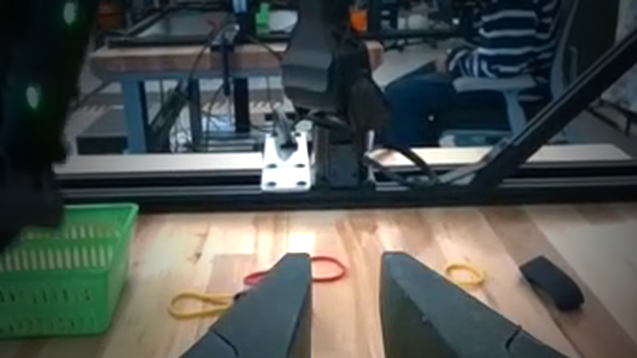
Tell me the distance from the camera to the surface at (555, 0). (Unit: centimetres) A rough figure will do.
171
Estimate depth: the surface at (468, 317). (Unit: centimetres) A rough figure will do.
8
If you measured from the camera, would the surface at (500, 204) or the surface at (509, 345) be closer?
surface at (509, 345)
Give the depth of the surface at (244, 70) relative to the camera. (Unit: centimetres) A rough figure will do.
160
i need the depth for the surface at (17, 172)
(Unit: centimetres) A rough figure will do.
35
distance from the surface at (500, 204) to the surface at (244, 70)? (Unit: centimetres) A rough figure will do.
109
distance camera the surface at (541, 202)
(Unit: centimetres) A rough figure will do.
62
